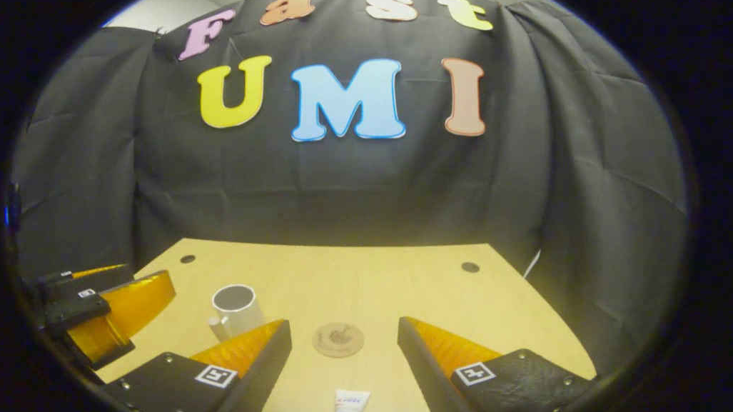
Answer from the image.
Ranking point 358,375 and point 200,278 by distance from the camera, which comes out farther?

point 200,278

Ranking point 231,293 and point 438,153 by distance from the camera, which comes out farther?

point 438,153

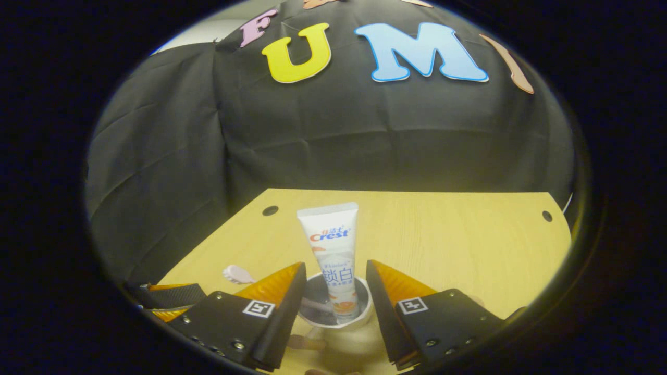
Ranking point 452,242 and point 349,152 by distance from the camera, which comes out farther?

point 349,152

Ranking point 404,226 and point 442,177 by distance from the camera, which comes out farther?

point 442,177

